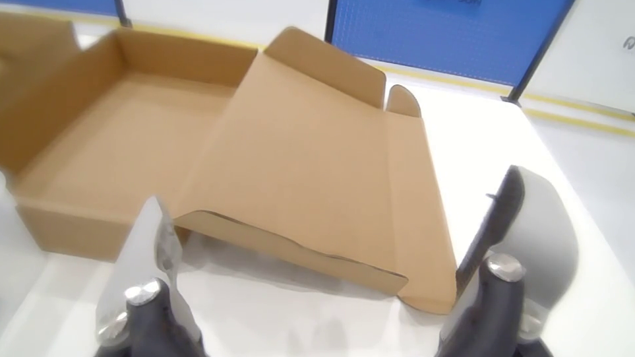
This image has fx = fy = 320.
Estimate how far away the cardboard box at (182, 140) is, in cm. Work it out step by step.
True span ≈ 48.3 cm
Opposite edges: (4, 112), (436, 182)
Span in the image = √((436 − 4)² + (182 − 112)²) = 438 px
Distance = focal length × true span / span in the image = 320 × 48.3 / 438 = 35.3 cm
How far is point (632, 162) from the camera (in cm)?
216.4
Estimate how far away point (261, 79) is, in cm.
40.4
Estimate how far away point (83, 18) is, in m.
2.312
